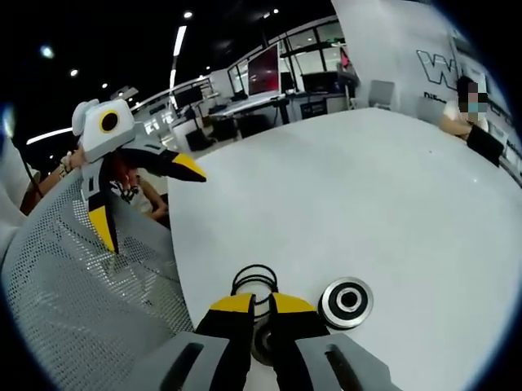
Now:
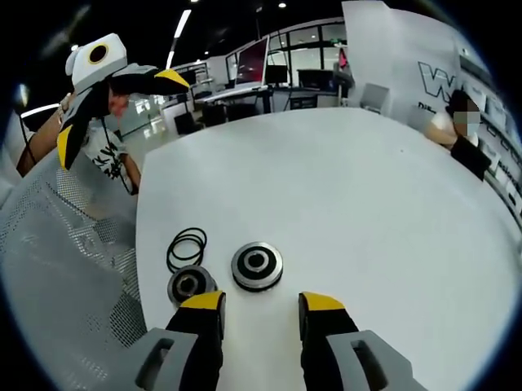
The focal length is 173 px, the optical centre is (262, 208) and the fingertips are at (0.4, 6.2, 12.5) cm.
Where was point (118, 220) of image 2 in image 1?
[151, 256]
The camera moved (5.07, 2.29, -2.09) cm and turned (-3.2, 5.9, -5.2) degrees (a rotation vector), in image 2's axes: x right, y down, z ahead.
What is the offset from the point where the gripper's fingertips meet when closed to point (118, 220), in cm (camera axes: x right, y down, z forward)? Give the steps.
In image 1: (151, 256)
Lens distortion: too large to triangulate
Depth: about 20.4 cm
Right of the camera: about -22.9 cm
Down from the camera: about 1.9 cm
From the fingertips = (right, down, depth) - fingertips = (-22.9, 1.9, 20.4) - (0.4, 6.2, 12.5) = (-23.3, -4.3, 7.9) cm
Between the fingers? no
